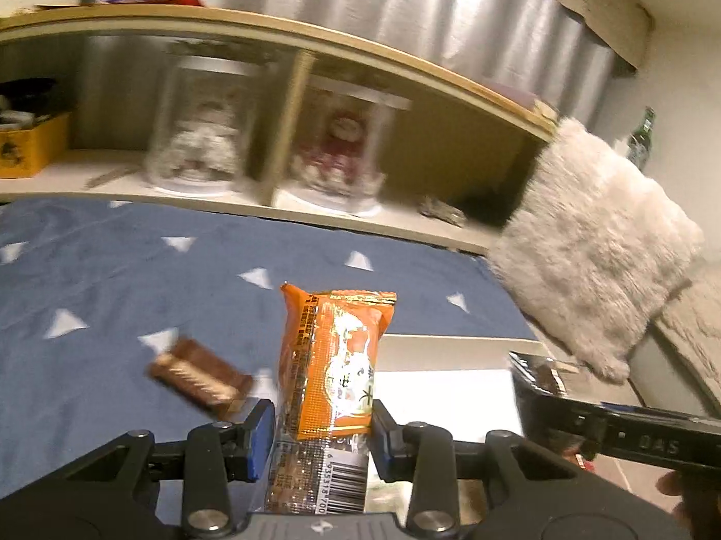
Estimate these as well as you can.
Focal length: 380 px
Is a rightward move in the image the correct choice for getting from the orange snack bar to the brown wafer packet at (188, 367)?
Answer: No
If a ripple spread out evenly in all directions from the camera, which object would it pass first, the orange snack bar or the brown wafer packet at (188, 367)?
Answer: The orange snack bar
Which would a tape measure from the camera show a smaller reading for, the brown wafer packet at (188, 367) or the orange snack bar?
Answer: The orange snack bar
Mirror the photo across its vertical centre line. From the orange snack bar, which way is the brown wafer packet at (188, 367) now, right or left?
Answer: Right
